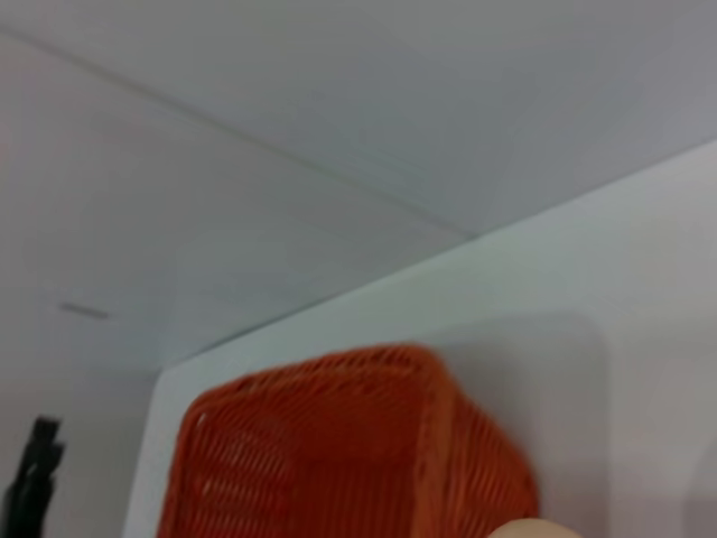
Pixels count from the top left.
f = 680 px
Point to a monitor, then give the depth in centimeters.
I can't spot any monitor.
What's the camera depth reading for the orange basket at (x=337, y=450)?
It's about 44.7 cm away.
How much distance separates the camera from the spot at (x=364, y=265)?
About 48.9 cm from the camera.
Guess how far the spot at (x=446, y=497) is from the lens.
Looks like 26.2 cm.
